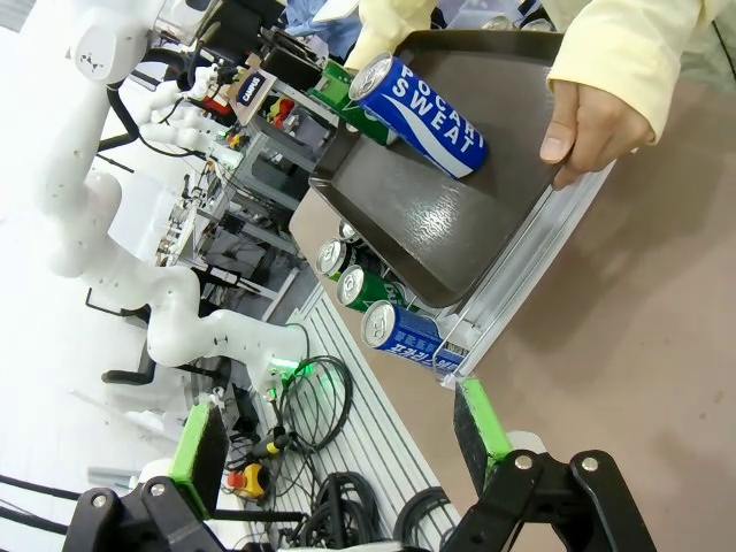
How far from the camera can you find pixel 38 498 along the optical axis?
1.434 m

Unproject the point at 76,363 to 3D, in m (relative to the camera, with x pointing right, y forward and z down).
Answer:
(-2.246, 2.628, 0.595)

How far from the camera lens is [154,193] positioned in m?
2.536

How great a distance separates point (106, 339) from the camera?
289.0cm

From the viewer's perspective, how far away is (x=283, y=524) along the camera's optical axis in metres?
0.880

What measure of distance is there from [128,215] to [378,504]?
2.457 m

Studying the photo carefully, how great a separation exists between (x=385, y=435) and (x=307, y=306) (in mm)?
485

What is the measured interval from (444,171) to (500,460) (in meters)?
0.352

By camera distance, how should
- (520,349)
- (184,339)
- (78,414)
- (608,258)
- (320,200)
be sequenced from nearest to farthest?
1. (608,258)
2. (520,349)
3. (184,339)
4. (320,200)
5. (78,414)

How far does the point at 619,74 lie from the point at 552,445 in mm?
351

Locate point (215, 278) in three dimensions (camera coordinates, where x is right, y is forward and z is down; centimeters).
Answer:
(-120.0, 314.7, -6.3)

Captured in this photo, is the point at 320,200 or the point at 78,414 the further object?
the point at 78,414

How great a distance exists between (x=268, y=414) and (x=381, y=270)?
26.61 inches

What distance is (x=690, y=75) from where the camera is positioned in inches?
14.34

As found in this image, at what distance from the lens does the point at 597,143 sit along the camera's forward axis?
267 millimetres

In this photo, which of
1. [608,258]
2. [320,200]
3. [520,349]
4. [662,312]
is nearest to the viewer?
[662,312]

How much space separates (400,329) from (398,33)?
42.6cm

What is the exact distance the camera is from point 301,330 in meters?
1.083

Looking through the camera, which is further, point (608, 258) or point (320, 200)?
point (320, 200)

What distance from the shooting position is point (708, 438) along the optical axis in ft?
0.857

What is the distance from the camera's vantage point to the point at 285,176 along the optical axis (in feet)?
9.520

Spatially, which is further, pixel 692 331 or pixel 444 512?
pixel 444 512

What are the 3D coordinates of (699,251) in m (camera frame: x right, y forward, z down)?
(0.332, 0.322, -0.036)
